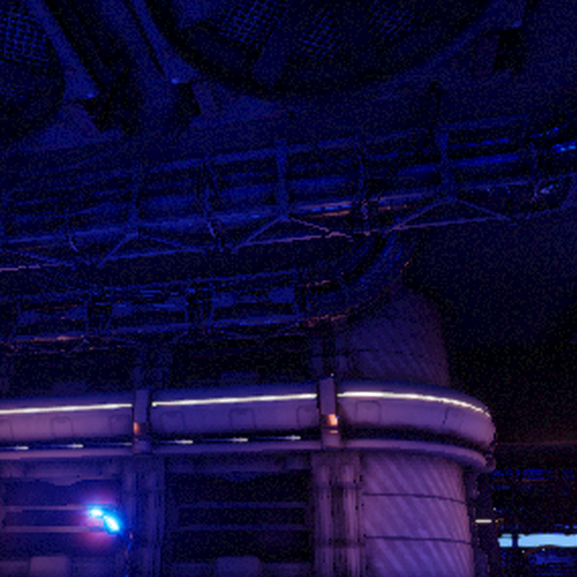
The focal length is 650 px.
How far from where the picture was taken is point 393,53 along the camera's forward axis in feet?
32.8

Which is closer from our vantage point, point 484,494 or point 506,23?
point 506,23

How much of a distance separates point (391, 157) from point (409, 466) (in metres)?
8.77

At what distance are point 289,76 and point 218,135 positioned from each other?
9.27 ft

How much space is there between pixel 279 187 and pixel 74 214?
3273 millimetres

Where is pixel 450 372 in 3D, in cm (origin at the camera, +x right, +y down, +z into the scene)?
(462, 248, 1953)

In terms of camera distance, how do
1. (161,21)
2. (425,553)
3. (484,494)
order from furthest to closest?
(484,494)
(425,553)
(161,21)

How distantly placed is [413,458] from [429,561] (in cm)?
241

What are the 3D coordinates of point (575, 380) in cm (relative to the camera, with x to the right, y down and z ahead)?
(1007, 330, 2412)

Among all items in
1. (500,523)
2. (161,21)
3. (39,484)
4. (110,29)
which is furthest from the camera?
(500,523)

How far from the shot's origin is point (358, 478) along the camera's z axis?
1592 centimetres

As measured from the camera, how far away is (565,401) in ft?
78.2

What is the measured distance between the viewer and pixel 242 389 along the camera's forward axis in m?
16.5

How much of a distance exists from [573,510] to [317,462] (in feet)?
51.7

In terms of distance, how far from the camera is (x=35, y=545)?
16.9 meters

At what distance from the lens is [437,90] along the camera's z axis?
1005cm

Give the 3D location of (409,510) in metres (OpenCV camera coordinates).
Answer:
(2.85, 5.41, 16.06)

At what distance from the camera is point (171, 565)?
1593 centimetres

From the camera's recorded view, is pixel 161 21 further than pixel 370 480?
No

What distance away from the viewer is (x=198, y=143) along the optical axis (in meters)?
12.9

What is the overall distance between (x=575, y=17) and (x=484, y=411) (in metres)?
10.6

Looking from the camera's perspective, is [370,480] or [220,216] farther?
[370,480]

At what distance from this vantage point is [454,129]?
407 inches
